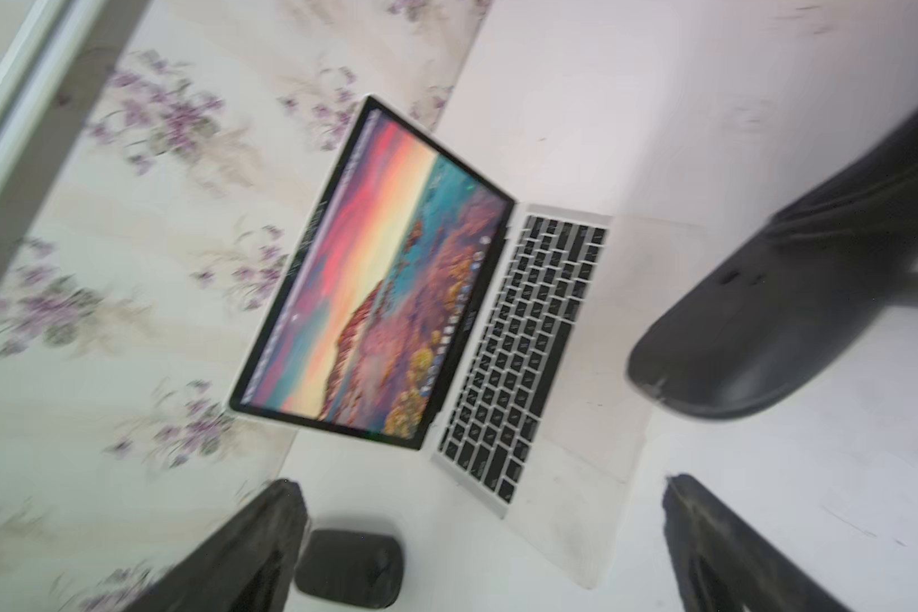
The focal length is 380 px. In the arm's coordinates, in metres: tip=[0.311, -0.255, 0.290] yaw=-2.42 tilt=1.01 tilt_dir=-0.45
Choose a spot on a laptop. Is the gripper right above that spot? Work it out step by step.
Laptop: pixel (451, 328)
Going straight down, the gripper lands at: (664, 472)
Gap right in the image ≈ -0.192 m
Gap up in the image ≈ 0.140 m
Image right, in the arm's axes = (cos(yaw), sin(yaw)) = (cos(-2.42), sin(-2.42)) = (-0.751, -0.661)
Image up, in the arm's axes = (-sin(yaw), cos(yaw)) = (0.661, -0.751)
Move = gap right × image right + gap up × image up = -0.192 × (-0.751, -0.661) + 0.140 × (0.661, -0.751) = (0.237, 0.022) m
Goal = tip + move = (0.311, -0.255) + (0.237, 0.022) = (0.548, -0.233) m
Distance to move = √(0.237² + 0.022²) = 0.238 m
Lined up (within 0.02 m)? 0.238 ≥ 0.02, so no
